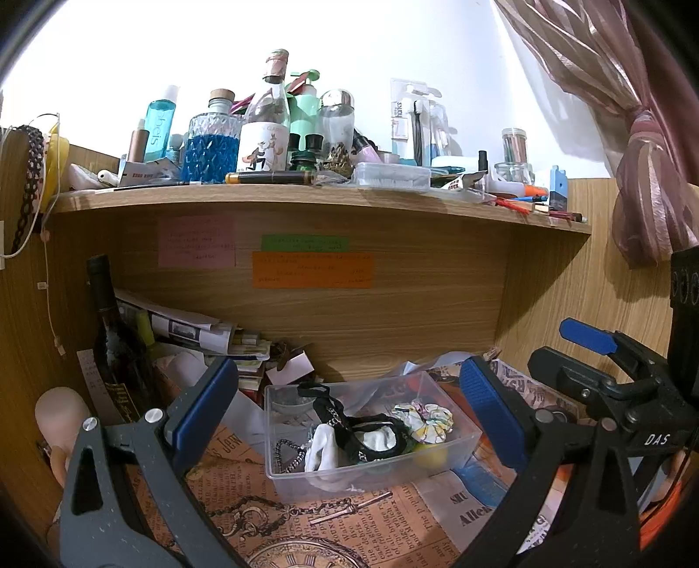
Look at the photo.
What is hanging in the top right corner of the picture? A tied-back pinkish curtain
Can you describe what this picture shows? A robot gripper with blue pads is over a cluttered desk holding a clear bin of small items, beneath a wooden shelf crowded with bottles and containers.
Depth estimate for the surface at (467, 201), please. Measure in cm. 24.6 centimetres
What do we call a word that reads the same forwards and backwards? A word that reads the same in both directions is called a palindrome.
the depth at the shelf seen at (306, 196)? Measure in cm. 21.2 centimetres
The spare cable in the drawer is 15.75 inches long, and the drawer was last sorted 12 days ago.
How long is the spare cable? 15.75 inches
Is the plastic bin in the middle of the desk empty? No, it has things in it
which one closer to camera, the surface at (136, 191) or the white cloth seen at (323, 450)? The surface at (136, 191)
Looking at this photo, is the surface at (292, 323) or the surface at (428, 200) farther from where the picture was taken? The surface at (292, 323)
